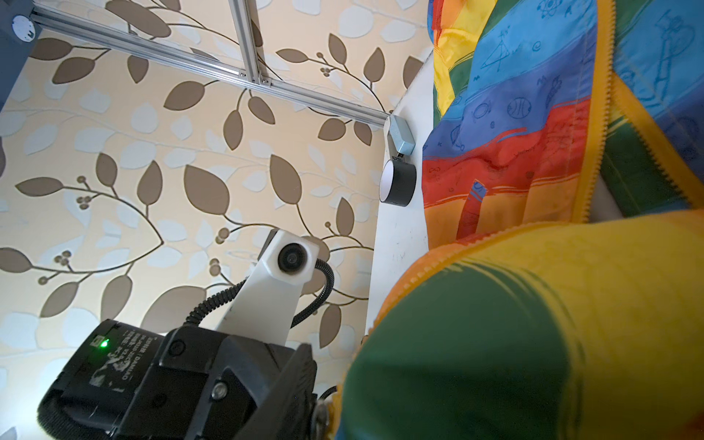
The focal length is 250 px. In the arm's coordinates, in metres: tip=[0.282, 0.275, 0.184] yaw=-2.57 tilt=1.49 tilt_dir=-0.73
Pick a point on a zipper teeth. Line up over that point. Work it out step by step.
Zipper teeth: at (595, 170)
Where the gripper would land: (358, 354)
Offset right in the image ≈ 0.056 m
Offset up in the image ≈ 0.103 m
Image right, in the arm's axes = (cos(yaw), sin(yaw)) = (cos(-2.57), sin(-2.57)) = (-0.841, -0.541)
Image up, in the arm's axes = (-sin(yaw), cos(yaw)) = (0.541, -0.841)
Move = offset right * image right + offset up * image up = 0.056 * (-0.841, -0.541) + 0.103 * (0.541, -0.841) = (0.009, -0.117) m
Target = tip + move = (0.282, 0.275) + (0.009, -0.117) = (0.291, 0.158) m
Distance to move = sqrt(0.009^2 + (-0.117)^2) = 0.117 m
Already lined up (within 0.02 m)? 0.117 >= 0.02, so no
